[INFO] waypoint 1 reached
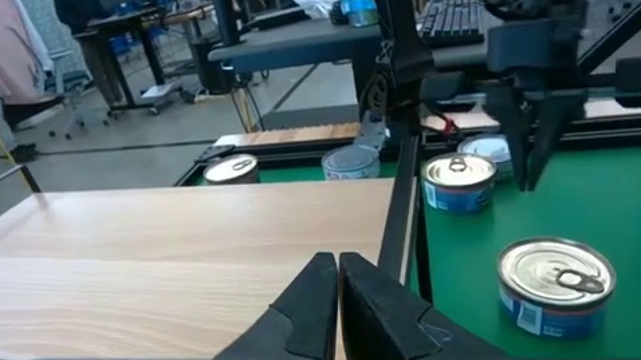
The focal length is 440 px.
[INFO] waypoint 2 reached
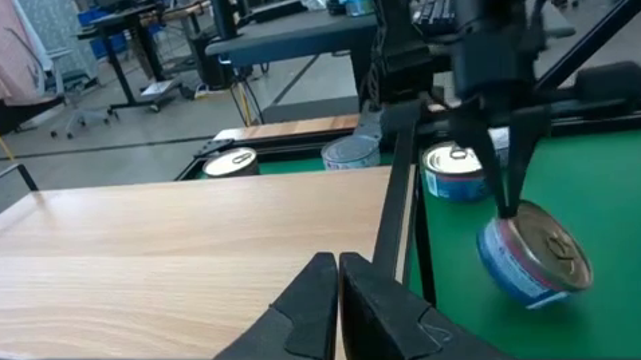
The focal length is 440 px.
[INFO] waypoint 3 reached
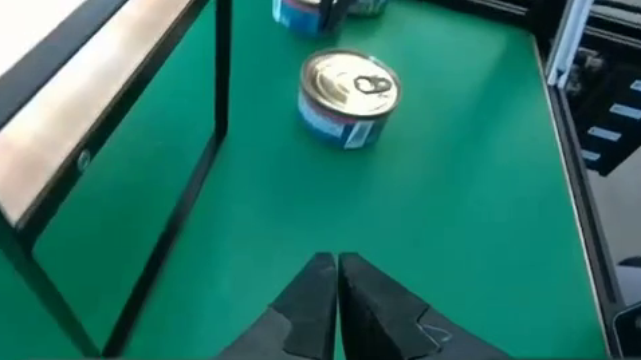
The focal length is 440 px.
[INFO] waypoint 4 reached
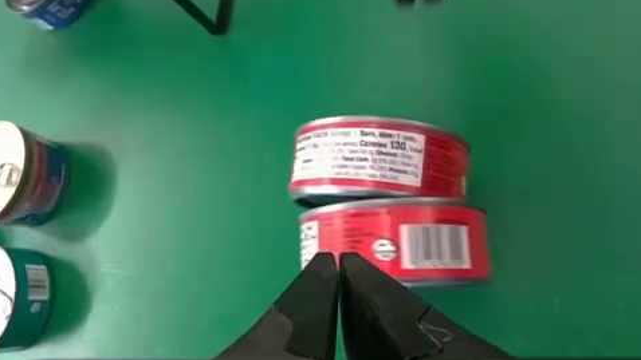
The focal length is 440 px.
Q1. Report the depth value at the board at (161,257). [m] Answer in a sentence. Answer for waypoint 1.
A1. The board at (161,257) has a depth from the camera of 0.291 meters.

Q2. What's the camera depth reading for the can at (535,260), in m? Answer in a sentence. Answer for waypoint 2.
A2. The can at (535,260) appears at a camera distance of 0.340 meters.

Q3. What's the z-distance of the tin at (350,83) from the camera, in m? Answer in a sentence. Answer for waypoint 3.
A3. From the look of it, the tin at (350,83) is 0.366 meters from the camera.

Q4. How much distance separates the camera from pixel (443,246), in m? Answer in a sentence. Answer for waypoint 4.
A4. The z-distance from the camera to pixel (443,246) is 0.167 meters.

